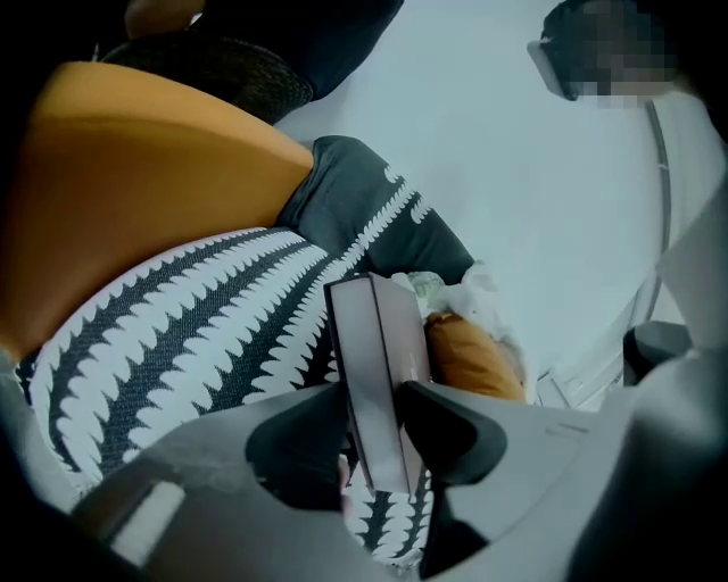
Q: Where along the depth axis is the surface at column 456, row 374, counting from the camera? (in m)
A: 0.299
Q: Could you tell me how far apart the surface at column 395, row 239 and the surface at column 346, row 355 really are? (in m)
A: 0.409
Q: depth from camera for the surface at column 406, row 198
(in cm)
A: 43.2
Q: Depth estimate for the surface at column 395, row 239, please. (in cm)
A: 45.6
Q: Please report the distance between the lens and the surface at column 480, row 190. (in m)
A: 0.454
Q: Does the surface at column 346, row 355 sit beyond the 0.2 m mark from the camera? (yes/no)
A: no
